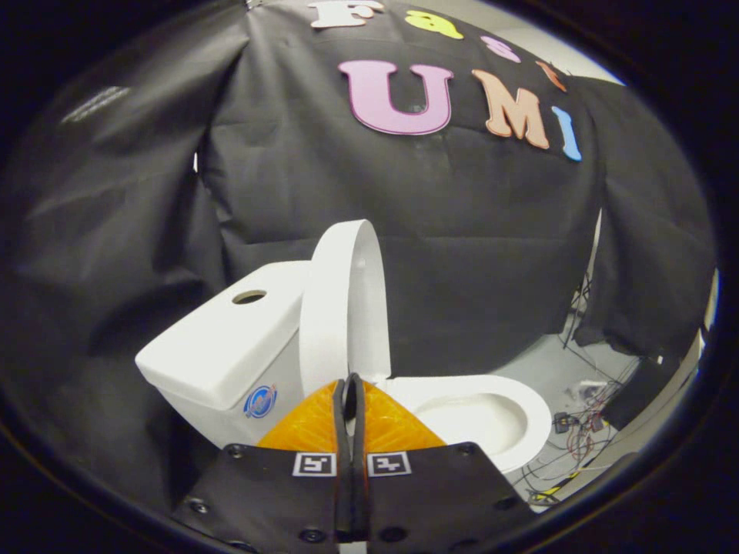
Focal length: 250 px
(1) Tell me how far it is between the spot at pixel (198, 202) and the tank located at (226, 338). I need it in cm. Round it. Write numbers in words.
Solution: Forty-one centimetres
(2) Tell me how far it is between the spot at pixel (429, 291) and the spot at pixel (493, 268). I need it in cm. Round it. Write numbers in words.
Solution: Twenty-three centimetres
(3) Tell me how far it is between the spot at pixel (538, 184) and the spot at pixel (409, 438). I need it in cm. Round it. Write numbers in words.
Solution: Eighty-nine centimetres
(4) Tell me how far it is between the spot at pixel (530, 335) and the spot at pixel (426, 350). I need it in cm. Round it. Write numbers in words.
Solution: Fifty-one centimetres
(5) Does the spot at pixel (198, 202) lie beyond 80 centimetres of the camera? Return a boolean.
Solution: False
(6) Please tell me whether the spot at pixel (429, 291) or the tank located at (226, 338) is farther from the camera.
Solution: The spot at pixel (429, 291)
